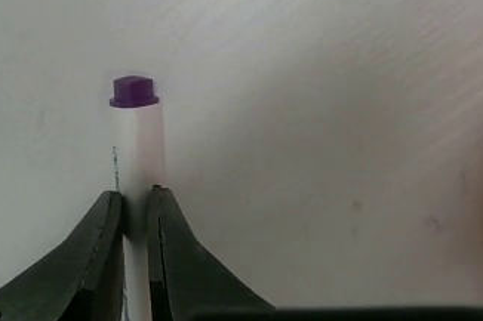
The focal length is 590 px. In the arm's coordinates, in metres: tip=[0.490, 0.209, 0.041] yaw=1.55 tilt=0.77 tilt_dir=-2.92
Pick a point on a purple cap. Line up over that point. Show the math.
Purple cap: pixel (132, 89)
Spot straight below the gripper: (147, 195)
Offset right in the image ≈ -0.001 m
Offset up in the image ≈ 0.029 m
Image right, in the arm's axes = (cos(yaw), sin(yaw)) = (cos(1.55), sin(1.55)) = (0.021, 1.000)
Image up, in the arm's axes = (-sin(yaw), cos(yaw)) = (-1.000, 0.021)
Move = offset right × image right + offset up × image up = -0.001 × (0.021, 1.000) + 0.029 × (-1.000, 0.021) = (-0.029, 0.000) m
Goal = tip + move = (0.490, 0.209) + (-0.029, 0.000) = (0.461, 0.209) m
Distance to move = √((-0.029)² + 0.000²) = 0.029 m
Lined up before the move (within 0.02 m)? 0.029 ≥ 0.02, so no
